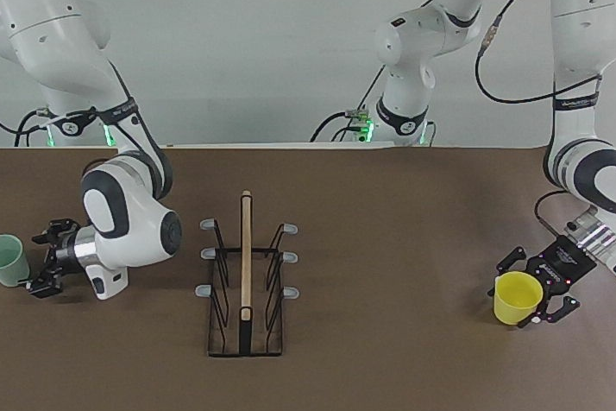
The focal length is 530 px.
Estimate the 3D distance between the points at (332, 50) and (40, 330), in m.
1.320
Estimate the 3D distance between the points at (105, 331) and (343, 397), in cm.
43.8
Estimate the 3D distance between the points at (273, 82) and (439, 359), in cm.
122.4
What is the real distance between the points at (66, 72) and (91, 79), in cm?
4.2
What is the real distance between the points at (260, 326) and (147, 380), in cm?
22.3
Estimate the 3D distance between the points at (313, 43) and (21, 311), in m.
1.270
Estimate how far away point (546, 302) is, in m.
0.934
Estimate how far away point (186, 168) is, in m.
1.209
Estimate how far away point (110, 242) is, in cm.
85.5
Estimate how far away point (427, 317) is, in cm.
99.3
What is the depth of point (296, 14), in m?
1.653
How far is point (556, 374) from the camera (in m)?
0.934
